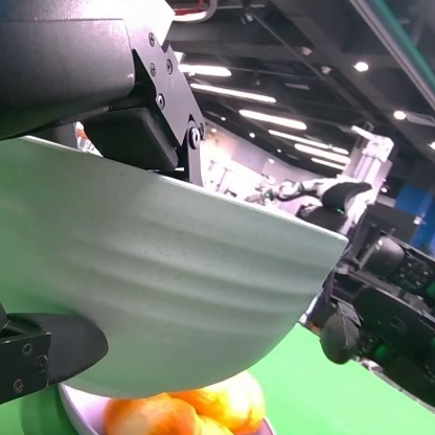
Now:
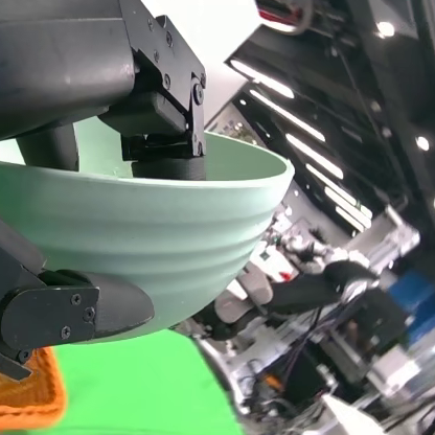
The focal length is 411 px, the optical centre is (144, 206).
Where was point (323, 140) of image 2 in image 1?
[274, 101]
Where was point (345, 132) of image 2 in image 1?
[290, 86]
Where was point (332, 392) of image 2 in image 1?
hidden
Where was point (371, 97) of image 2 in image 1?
[299, 44]
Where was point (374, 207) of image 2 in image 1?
[346, 143]
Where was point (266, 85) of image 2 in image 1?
[201, 74]
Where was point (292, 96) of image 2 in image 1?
[229, 74]
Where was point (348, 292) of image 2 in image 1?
[351, 213]
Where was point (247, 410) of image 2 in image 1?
hidden
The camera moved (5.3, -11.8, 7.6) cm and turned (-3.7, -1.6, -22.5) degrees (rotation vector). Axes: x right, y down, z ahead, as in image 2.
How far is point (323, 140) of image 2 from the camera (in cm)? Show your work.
In image 1: (274, 101)
Lens distortion: small
Without the rotation = (274, 101) rotated by (3.7, 1.6, 22.5) degrees = (325, 134)
Shift in y = 134 - 140 = -6 px, too small to triangulate
Depth: about 598.8 cm
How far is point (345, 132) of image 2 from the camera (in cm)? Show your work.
In image 1: (290, 86)
Lens distortion: small
Without the rotation = (290, 86) rotated by (3.7, 1.6, 22.5) degrees = (347, 125)
Shift in y = 125 - 132 = -7 px, too small to triangulate
Depth: about 591.0 cm
